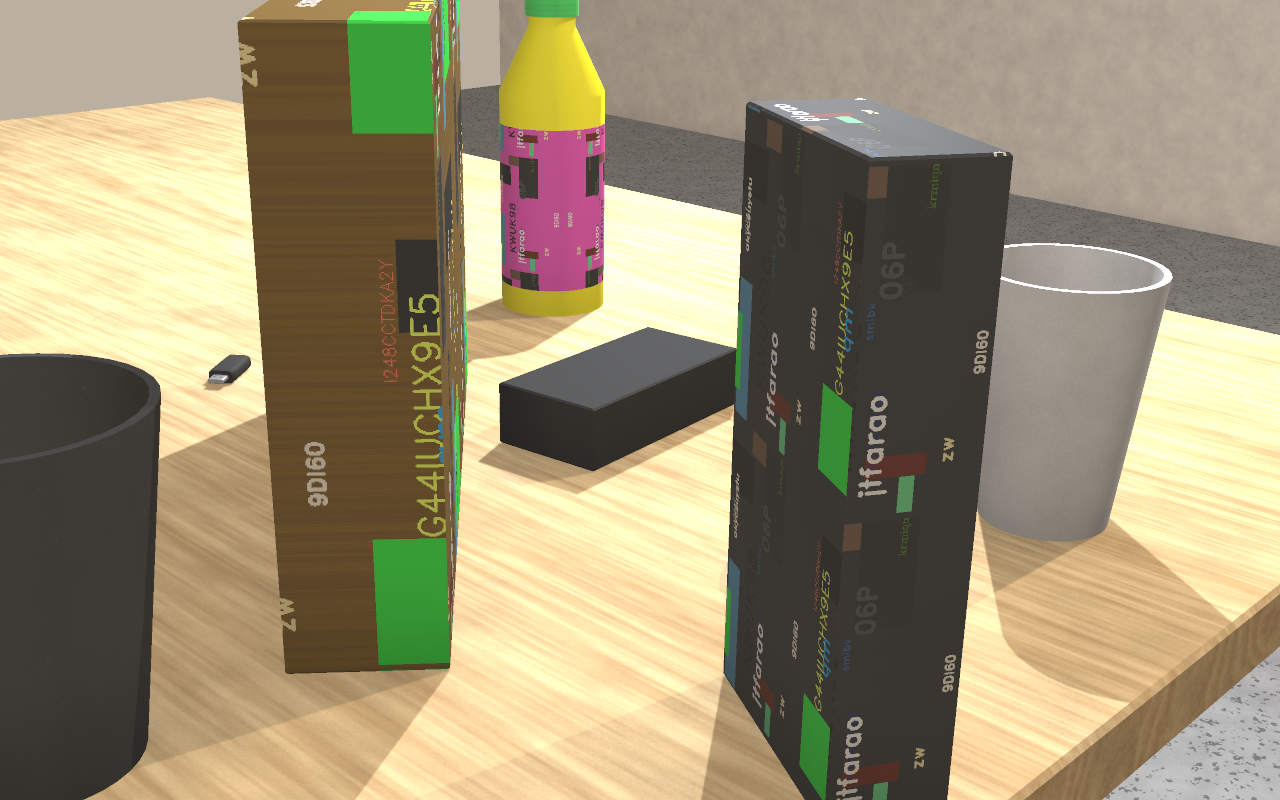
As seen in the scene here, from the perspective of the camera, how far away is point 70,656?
0.399 meters

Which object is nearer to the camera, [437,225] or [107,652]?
[107,652]

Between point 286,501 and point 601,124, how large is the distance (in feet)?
1.414

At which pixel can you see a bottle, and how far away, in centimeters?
(552, 169), 83.1 centimeters

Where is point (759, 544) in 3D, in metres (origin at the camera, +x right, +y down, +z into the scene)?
(0.035, 0.043, 0.444)

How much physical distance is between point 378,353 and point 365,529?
58 millimetres

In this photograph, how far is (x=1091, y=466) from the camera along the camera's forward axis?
57.5 centimetres

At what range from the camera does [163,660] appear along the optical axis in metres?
0.492

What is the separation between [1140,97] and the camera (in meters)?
4.096

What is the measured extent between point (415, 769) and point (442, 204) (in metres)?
0.177

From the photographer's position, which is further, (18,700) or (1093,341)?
(1093,341)

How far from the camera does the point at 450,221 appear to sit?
554 millimetres

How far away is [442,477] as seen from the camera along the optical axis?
465 mm

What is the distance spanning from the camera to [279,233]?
435mm

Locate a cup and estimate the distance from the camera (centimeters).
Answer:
(1066, 385), 55.9 centimeters

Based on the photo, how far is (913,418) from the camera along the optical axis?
375 mm

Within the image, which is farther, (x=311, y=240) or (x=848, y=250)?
(x=311, y=240)

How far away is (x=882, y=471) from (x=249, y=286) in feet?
2.016

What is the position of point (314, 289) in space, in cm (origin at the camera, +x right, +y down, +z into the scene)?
(-9.6, -3.2, 44.1)
